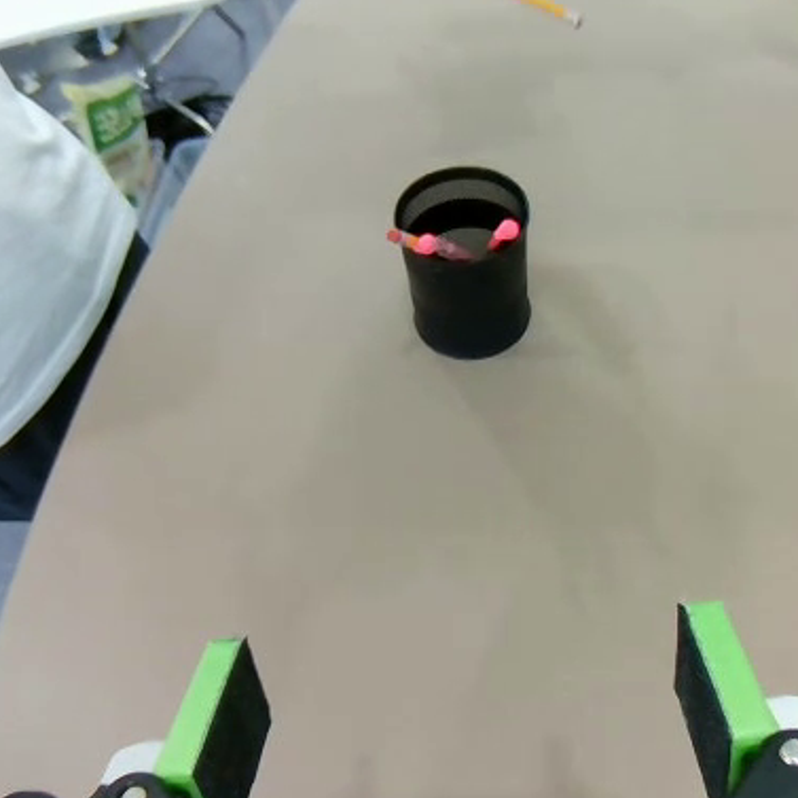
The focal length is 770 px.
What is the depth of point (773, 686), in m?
0.396
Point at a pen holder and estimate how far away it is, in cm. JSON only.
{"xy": [468, 303], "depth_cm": 46.8}
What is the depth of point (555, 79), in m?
0.667
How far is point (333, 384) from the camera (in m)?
0.520
